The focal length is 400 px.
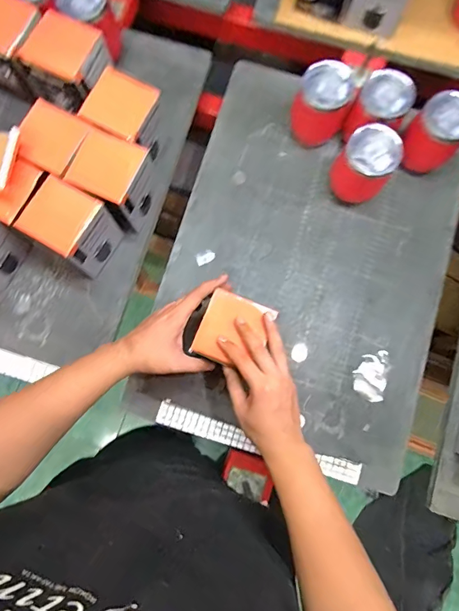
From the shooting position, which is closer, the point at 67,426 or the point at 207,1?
the point at 67,426

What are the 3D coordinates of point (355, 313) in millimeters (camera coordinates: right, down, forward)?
(207, 13, 661)

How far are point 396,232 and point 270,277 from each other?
0.746 ft

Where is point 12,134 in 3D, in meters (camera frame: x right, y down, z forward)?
(-0.292, -0.230, 0.540)

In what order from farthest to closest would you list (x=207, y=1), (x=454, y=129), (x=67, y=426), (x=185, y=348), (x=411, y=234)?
(x=207, y=1), (x=411, y=234), (x=454, y=129), (x=185, y=348), (x=67, y=426)

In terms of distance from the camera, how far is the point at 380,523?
1.36 m

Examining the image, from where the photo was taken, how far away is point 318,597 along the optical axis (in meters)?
0.37

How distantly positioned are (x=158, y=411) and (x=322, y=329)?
29.2 cm

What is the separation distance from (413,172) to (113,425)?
64.3 centimetres

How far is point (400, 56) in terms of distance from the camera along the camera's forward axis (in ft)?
2.42

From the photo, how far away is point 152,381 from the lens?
2.085 ft

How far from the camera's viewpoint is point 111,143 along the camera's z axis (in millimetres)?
562

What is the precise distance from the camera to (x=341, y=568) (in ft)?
1.25

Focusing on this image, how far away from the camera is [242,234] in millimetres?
680

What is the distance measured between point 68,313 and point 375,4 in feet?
2.40

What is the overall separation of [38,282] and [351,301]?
0.52 meters

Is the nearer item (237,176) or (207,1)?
(237,176)

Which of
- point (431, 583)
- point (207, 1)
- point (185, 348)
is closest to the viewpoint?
point (185, 348)

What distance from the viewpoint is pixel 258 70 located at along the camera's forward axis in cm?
72.1

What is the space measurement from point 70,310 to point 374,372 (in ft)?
1.62

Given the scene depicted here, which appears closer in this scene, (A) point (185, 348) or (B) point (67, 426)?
(B) point (67, 426)

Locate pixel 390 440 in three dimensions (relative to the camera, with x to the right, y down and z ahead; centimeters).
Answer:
(25.2, 21.1, 62.9)

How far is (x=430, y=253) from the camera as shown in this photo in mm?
672
